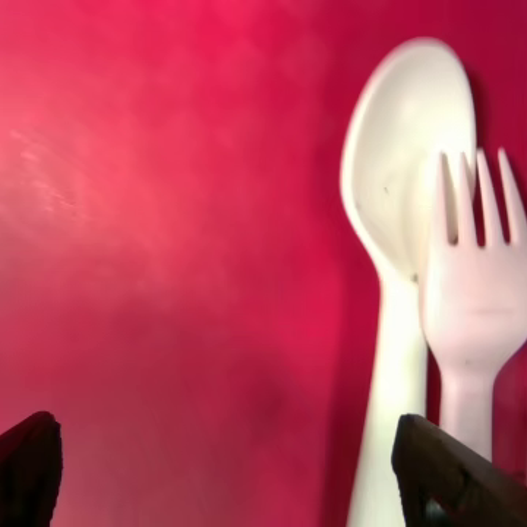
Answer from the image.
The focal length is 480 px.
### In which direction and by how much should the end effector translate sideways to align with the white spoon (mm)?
46 millimeters right

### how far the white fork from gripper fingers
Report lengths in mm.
72 millimeters

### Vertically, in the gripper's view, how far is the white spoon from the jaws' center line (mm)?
56 millimeters up

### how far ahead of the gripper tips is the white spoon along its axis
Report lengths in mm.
51 millimeters

